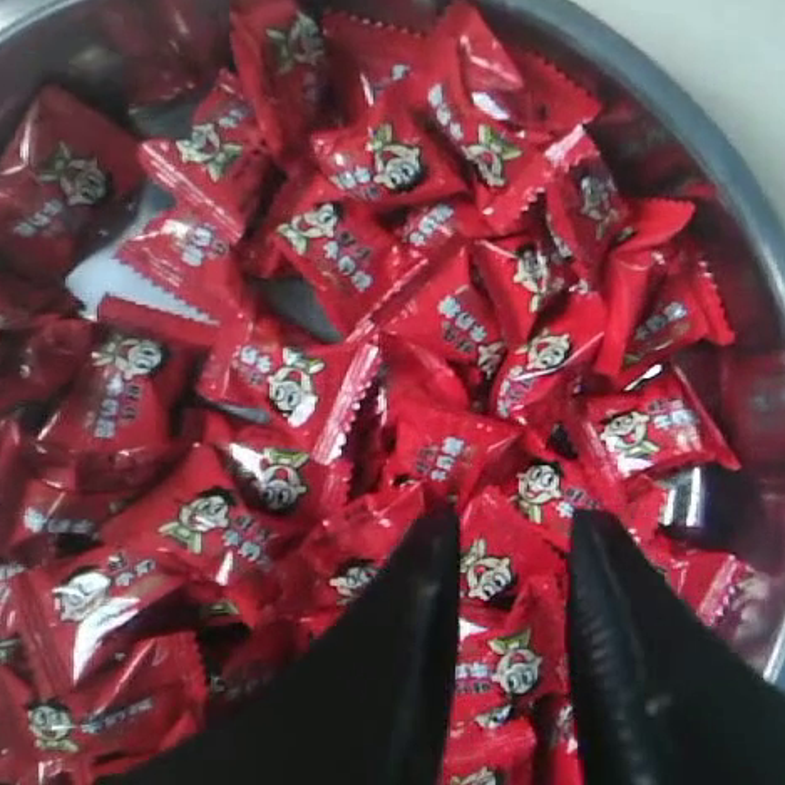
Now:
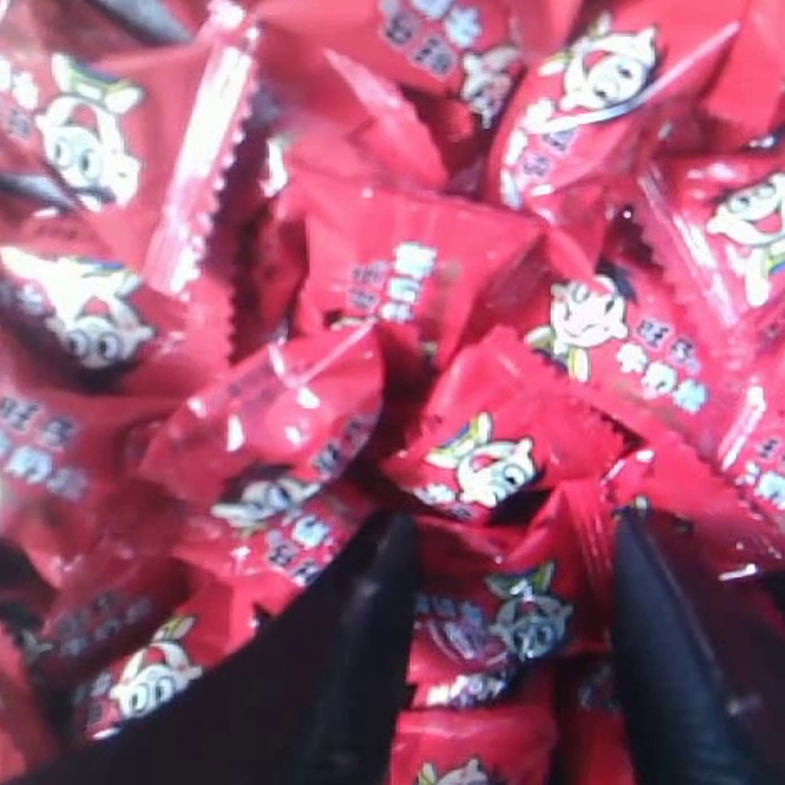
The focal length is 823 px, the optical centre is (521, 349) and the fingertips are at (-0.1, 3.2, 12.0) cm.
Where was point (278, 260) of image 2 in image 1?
[377, 448]
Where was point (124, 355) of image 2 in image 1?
[290, 501]
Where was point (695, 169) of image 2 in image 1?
[595, 404]
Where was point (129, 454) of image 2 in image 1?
[289, 553]
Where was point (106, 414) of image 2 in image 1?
[283, 529]
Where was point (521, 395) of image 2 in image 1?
[503, 528]
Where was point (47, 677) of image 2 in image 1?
[215, 714]
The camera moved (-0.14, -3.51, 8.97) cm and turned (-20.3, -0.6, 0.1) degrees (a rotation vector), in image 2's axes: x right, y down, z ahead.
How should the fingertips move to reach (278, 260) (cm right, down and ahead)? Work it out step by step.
In image 1: (377, 448)
Lens distortion: small
Corrected for the turn = (377, 448) rotated by (20.3, 0.6, -0.1) degrees = (383, 153)
Parallax in y = 153 - 260 = -107 px
Pixels from centre = 153 - 349 = -196 px
Depth = (focal length · move down - pixels from centre · move ahead) / parallax = (823 · (-3.51) - (-196) · 8.97) / (-107) = (-2888.73 - (-1758.12)) / (-107) = -1130.61 / (-107) = 10.6 cm
Right of the camera = (x - centre x) · depth / focal length = (278 - 521) · 10.6 / 823 = -3.1 cm
Down from the camera = (y - centre y) · depth / focal length = (260 - 349) · 10.6 / 823 = -1.1 cm
Offset = (right, down, depth) - fingertips = (-3.1, -1.1, 10.6) - (-0.1, 3.2, 12.0) = (-3.0, -4.3, -1.4) cm
Between the fingers? no
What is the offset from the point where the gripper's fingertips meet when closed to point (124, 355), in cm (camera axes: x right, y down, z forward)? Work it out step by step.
In image 1: (290, 501)
Lens distortion: small
Corrected for the turn = (290, 501) rotated by (20.3, 0.6, -0.1) degrees = (300, 207)
Parallax in x = 300 - 124 = 176 px
Pixels from centre = 300 - 521 = -221 px
Depth = (focal length · move right - pixels from centre · move ahead) / parallax = (823 · (-0.14) - (-221) · 8.97) / 176 = (-115.22 - (-1982.37)) / 176 = 1867.15 / 176 = 10.6 cm
Right of the camera = (x - centre x) · depth / focal length = (124 - 521) · 10.6 / 823 = -5.1 cm
Down from the camera = (y - centre y) · depth / focal length = (355 - 349) · 10.6 / 823 = 0.1 cm
Offset = (right, down, depth) - fingertips = (-5.1, 0.1, 10.6) - (-0.1, 3.2, 12.0) = (-5.0, -3.1, -1.4) cm
Between the fingers? no
